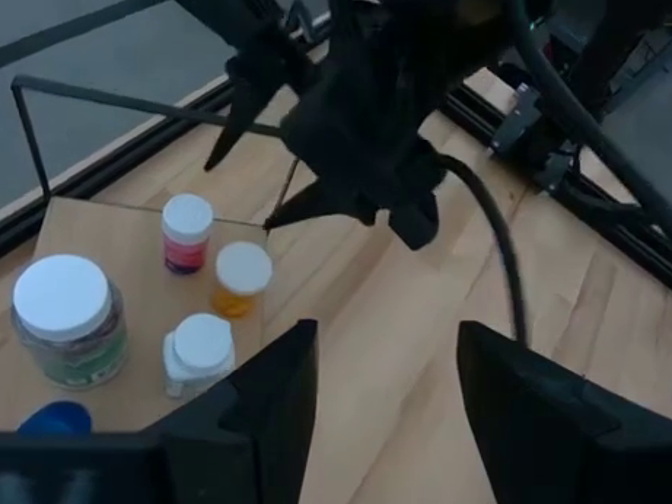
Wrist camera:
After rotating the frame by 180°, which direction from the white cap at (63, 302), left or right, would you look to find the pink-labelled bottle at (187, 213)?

left

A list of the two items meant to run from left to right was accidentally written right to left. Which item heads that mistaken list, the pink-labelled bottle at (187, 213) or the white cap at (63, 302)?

the pink-labelled bottle

